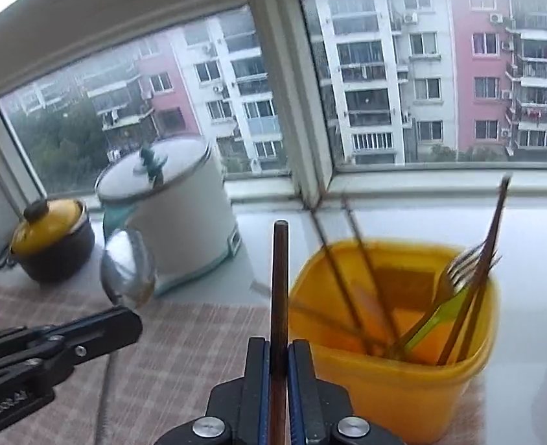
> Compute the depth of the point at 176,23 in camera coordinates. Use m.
0.520
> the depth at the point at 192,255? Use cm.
51.5
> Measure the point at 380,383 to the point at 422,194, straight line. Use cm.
40.9
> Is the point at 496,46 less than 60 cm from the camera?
Yep
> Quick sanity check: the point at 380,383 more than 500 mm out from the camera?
Nope
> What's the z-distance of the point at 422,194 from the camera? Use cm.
57.0
